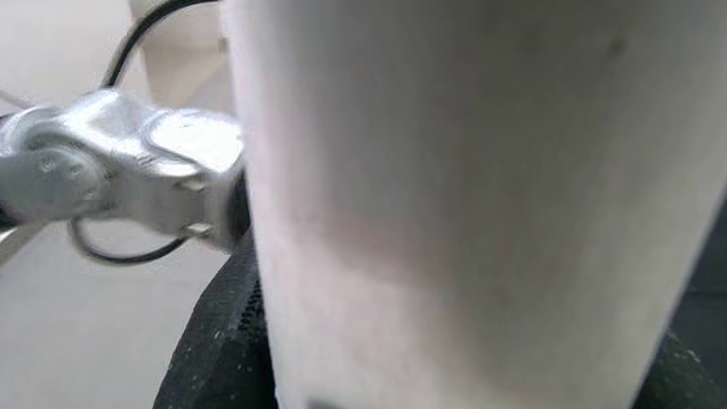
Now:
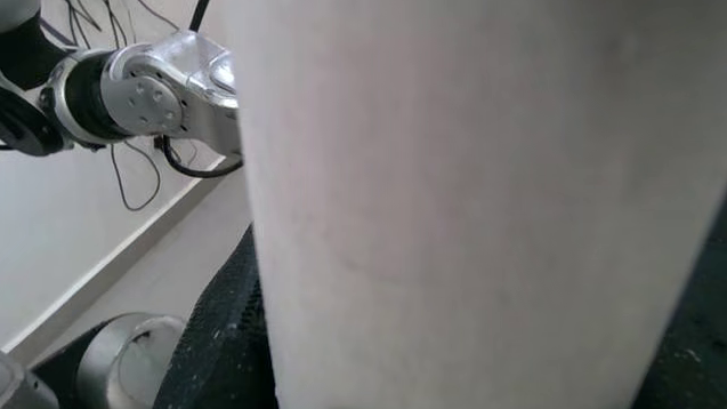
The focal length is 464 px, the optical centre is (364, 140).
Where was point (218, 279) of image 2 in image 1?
on the gripper
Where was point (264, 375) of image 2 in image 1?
on the gripper
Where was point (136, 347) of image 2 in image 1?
out of view
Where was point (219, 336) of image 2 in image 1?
on the gripper
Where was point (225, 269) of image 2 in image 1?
on the gripper
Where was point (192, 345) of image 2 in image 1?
on the gripper
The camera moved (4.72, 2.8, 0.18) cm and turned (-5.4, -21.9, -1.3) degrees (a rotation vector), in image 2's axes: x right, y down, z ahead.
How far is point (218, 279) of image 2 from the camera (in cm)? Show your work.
In image 1: it moves with the camera, so can't triangulate
Depth by eye ≈ 7.4 cm
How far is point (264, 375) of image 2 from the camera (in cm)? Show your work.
In image 1: it moves with the camera, so can't triangulate
Depth by eye ≈ 6.7 cm
